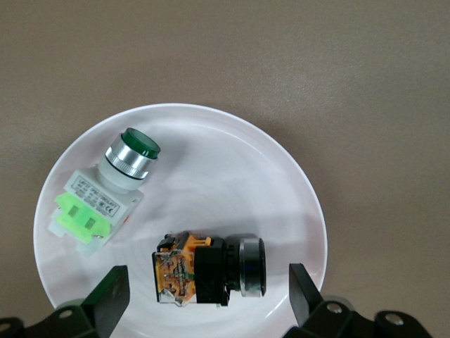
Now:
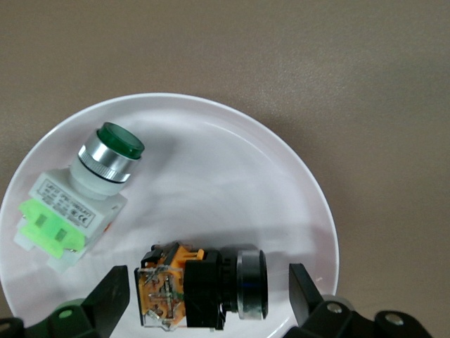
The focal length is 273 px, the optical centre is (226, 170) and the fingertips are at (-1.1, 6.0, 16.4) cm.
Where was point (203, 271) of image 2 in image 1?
[210, 255]
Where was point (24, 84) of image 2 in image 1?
[56, 95]
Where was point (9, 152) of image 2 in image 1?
[42, 153]
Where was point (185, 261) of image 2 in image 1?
[195, 247]
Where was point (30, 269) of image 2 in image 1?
[61, 254]
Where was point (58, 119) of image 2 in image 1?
[84, 124]
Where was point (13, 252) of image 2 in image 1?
[47, 239]
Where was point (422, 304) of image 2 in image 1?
[402, 287]
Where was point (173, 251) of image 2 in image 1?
[184, 239]
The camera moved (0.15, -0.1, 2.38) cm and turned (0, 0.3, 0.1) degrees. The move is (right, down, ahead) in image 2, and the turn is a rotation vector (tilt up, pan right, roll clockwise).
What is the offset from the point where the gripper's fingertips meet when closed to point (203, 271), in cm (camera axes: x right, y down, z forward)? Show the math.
Same point in image 1: (210, 255)
Lens distortion: small
Corrected for the turn = (210, 255) rotated by (0, -0.3, -0.1) degrees = (209, 255)
Parallax in y = 255 − 271 = -16 px
Pixels from centre = 255 − 170 = 85 px
Depth = (focal length × move down − pixels from centre × move ahead) ÷ parallax = (273 × (-0.1) − 85 × 2.38) ÷ (-16) = (-27.3 − 202.3) ÷ (-16) = -229.6 ÷ (-16) = 14.3 cm
Right of the camera = (x − centre x) × depth ÷ focal length = (203 − 226) × 14.3 ÷ 273 = -1.2 cm
Down from the camera = (y − centre y) × depth ÷ focal length = (271 − 170) × 14.3 ÷ 273 = 5.3 cm
Offset = (right, down, depth) − fingertips = (-1.2, 5.3, 14.3) − (-1.1, 6.0, 16.4) = (-0.1, -0.7, -2.1) cm
Between the fingers? yes
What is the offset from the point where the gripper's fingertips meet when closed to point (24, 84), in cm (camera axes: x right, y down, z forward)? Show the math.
Same point in image 1: (56, 95)
Lens distortion: small
Corrected for the turn = (56, 95) rotated by (0, -0.3, -0.1) degrees = (54, 95)
Parallax in x = 54 − 24 = 30 px
Pixels from centre = 54 − 226 = -172 px
Depth = (focal length × move right − pixels from centre × move ahead) ÷ parallax = (273 × 0.15 − (-172) × 2.38) ÷ 30 = (40.95 − (-409.36)) ÷ 30 = 450.31 ÷ 30 = 15.0 cm
Right of the camera = (x − centre x) × depth ÷ focal length = (24 − 226) × 15.0 ÷ 273 = -11.1 cm
Down from the camera = (y − centre y) × depth ÷ focal length = (84 − 170) × 15.0 ÷ 273 = -4.7 cm
Offset = (right, down, depth) − fingertips = (-11.1, -4.7, 15.0) − (-1.1, 6.0, 16.4) = (-10.0, -10.7, -1.4) cm
Between the fingers? no
